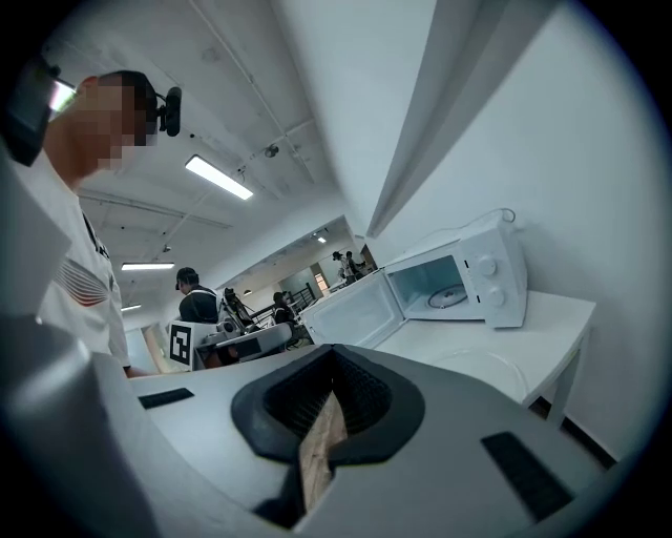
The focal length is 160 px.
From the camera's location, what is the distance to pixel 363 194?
1700 millimetres

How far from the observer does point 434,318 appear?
49.8 cm

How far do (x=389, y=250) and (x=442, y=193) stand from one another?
1.917 meters

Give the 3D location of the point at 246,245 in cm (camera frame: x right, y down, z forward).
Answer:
(-219.0, -58.5, 362.4)

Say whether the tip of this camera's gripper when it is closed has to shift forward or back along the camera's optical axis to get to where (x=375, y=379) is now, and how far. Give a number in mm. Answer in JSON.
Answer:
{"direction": "back", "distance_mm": 44}

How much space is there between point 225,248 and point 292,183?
2396mm

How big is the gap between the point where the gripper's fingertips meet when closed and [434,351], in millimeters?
430

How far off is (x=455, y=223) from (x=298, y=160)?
113.31 inches

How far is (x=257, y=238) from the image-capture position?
3.587 meters

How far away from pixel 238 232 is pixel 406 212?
152.67 inches

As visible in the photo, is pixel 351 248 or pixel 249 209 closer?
pixel 249 209

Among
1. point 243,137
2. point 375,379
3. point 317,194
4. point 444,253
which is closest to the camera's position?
point 375,379

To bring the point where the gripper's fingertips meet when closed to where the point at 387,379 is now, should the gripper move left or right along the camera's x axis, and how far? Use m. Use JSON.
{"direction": "right", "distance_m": 0.030}

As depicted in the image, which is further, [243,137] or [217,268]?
[217,268]

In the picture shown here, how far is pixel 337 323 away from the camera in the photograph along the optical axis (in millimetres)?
539

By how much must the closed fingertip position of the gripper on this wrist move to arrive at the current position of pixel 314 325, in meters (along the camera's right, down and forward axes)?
(-0.060, 0.134, 0.403)

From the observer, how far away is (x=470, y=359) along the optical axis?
0.271 meters

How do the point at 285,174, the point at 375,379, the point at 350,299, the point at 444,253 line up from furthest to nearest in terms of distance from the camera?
1. the point at 285,174
2. the point at 350,299
3. the point at 444,253
4. the point at 375,379

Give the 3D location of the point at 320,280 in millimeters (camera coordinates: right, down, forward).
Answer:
(-388, 306, 4368)

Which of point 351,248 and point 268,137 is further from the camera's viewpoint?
point 351,248

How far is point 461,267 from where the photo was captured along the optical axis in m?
0.360

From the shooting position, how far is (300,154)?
7.809 ft

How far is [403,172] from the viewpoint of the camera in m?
0.944

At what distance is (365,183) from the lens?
1.403 meters

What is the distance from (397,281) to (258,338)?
586 millimetres

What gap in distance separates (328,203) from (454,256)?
11.166ft

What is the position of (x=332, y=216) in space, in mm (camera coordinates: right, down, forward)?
(-55, -1146, 3407)
